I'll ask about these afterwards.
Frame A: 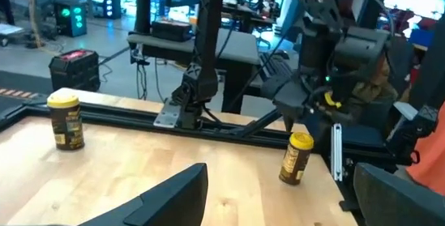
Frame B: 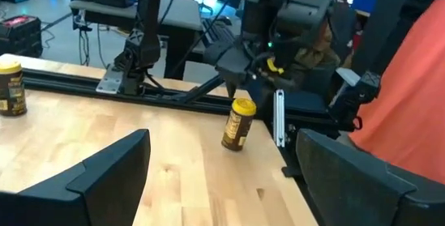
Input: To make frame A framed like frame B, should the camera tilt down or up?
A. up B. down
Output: B
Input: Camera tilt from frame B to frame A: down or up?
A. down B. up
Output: B
